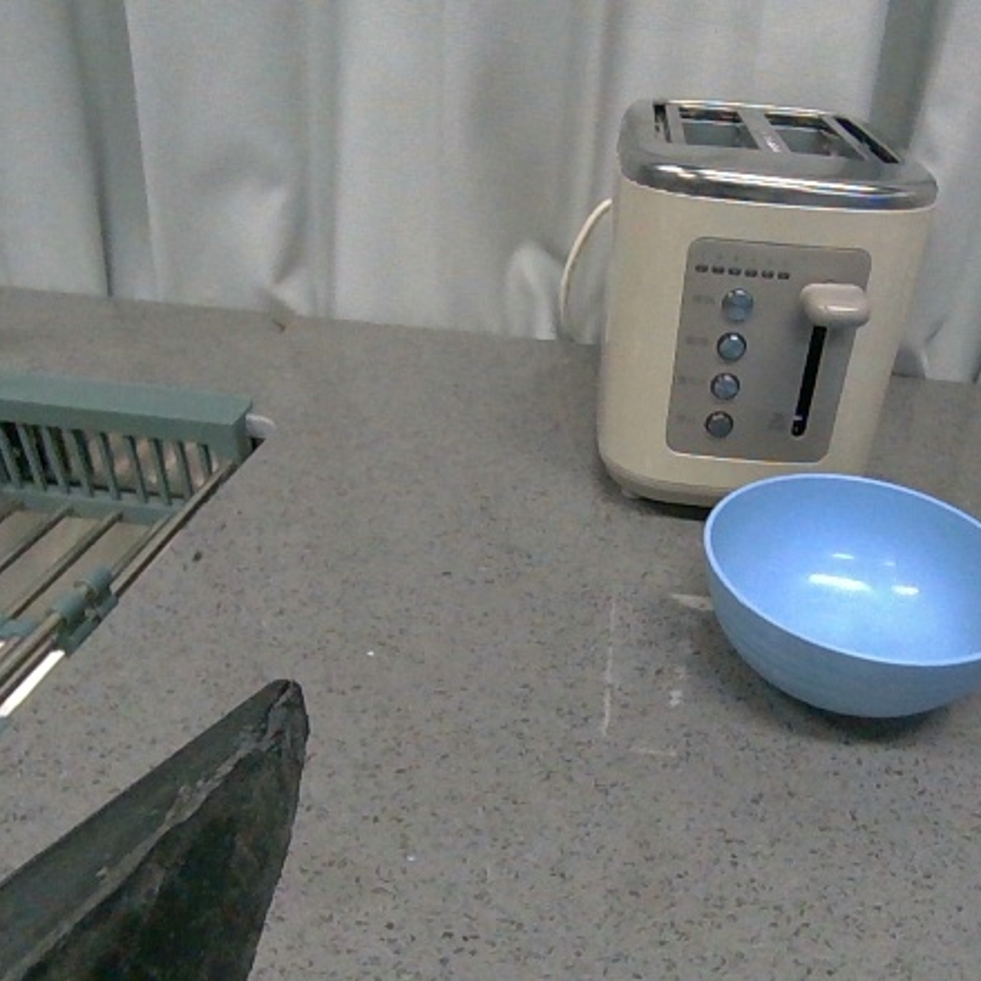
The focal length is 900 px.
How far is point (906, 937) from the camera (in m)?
0.29
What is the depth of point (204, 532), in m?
0.47
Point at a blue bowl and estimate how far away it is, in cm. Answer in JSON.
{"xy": [877, 602], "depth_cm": 42.7}
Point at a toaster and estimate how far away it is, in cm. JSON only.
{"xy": [772, 224], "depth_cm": 40.2}
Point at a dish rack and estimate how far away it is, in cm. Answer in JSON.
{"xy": [1, 570], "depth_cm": 55.4}
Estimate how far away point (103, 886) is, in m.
0.07
